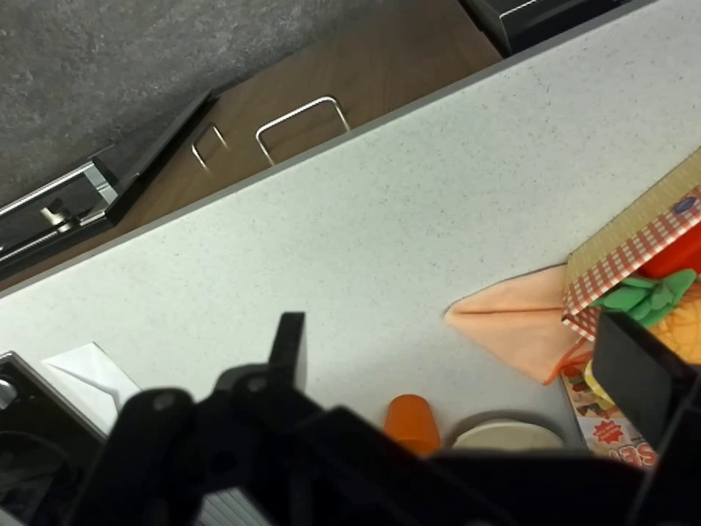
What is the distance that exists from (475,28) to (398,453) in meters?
0.659

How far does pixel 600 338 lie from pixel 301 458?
10.5cm

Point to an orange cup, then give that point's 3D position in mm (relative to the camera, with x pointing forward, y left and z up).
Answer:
[410,420], at (664, -74, -195)

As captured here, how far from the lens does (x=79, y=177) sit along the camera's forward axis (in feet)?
2.901

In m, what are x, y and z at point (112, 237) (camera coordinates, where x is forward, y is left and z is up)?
(0.701, 0.314, 0.033)

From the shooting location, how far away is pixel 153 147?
954 mm

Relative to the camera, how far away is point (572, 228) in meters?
0.543

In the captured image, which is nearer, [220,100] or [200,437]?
[200,437]

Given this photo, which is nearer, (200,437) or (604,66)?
(200,437)

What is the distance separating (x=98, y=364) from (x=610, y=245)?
0.627m

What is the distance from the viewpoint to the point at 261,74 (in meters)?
1.212

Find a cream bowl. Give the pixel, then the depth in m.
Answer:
(509, 437), 0.717 m

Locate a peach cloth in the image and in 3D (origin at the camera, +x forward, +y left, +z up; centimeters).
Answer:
[515, 313], at (60.9, -18.7, -5.8)

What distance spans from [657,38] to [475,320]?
32.5 centimetres

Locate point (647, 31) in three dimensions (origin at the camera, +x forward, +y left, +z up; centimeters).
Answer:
(43.3, -23.7, 18.5)

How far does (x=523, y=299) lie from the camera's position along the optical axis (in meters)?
0.603

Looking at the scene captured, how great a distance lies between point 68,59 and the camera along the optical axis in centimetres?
136.5

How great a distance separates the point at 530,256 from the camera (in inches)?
22.41

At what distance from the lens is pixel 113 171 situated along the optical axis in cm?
93.0

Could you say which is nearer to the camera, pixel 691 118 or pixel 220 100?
pixel 691 118
